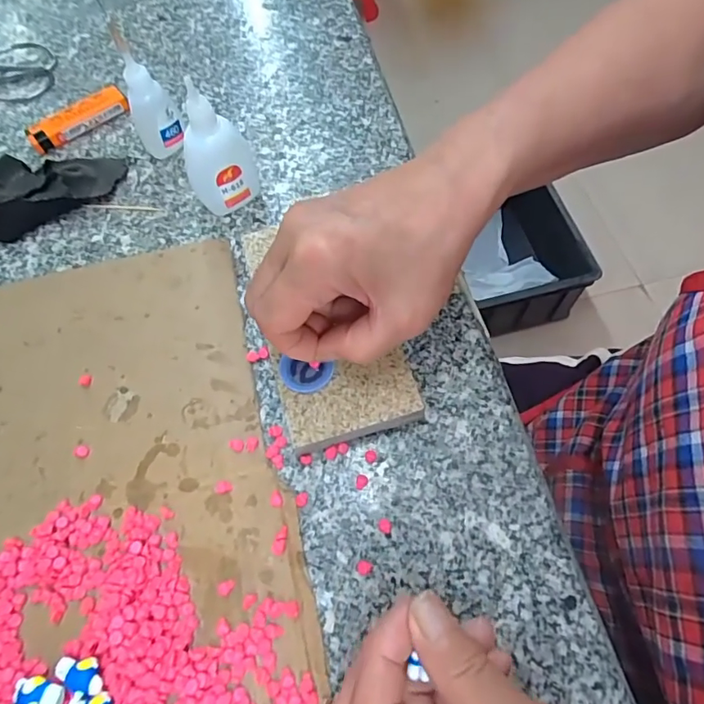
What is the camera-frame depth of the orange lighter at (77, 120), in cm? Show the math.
Edge pixels: (30, 143), (124, 95)
Real size parallel to the image plane ≈ 8.5 cm
Apparent size = √((124 − 30)² + (143 − 95)²) = 106 px
Focal length ≈ 490 px
Depth = focal length × real size ÷ apparent size = 490 × 8.5 ÷ 106 = 39.3 cm
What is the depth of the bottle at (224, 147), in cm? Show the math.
Edge pixels: (184, 78), (255, 197)
Real size parallel to the image plane ≈ 9.2 cm
Apparent size = √((255 − 184)² + (197 − 78)²) = 139 px
Depth = focal length × real size ÷ apparent size = 490 × 9.2 ÷ 139 = 32.4 cm
